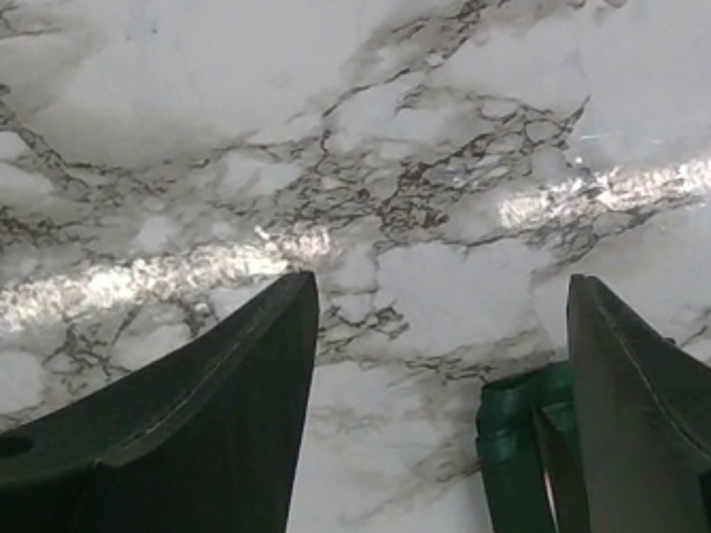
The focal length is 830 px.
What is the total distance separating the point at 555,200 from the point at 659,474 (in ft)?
0.787

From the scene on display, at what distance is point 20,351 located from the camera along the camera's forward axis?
12.10 inches

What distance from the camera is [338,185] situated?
307 millimetres

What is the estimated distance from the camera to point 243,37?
30.7 centimetres

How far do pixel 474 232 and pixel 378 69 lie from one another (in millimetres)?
70

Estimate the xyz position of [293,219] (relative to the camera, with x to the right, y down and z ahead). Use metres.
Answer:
(-0.022, -0.017, 0.307)

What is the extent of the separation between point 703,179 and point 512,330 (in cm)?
9.5

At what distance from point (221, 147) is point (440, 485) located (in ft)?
0.476

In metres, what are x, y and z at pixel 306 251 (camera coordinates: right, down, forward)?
(-0.017, -0.006, 0.307)

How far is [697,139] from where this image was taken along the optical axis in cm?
30.7

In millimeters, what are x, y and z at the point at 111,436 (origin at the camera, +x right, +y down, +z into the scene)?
(-23, 16, 84)

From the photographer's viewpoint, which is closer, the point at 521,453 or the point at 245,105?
the point at 521,453

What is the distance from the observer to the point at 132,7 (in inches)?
12.10

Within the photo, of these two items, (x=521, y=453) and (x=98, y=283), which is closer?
(x=521, y=453)

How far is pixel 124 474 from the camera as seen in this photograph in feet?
0.242

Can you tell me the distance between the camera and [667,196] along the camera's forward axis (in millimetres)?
307

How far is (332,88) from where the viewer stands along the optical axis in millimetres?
307

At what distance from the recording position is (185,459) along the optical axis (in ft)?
0.285

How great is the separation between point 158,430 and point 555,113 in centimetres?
25.1

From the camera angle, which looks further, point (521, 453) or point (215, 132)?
point (215, 132)

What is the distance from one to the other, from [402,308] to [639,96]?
12.2cm
